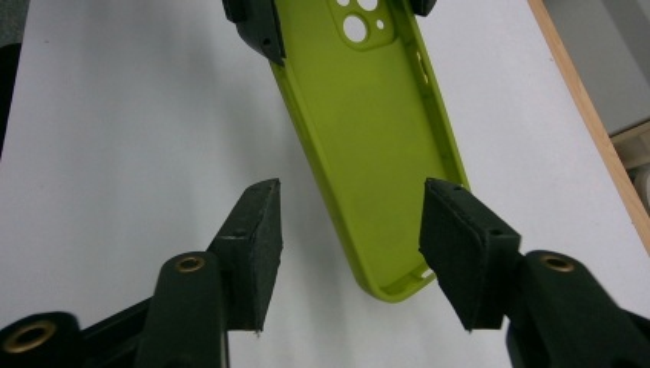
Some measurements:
* **viewer distance to the surface at (430, 347):** 19.9 cm.
* **the surface at (376, 164) camera distance:** 16.1 cm.
* **nearest pick (the surface at (213, 74), the surface at (91, 229)):** The surface at (91, 229).
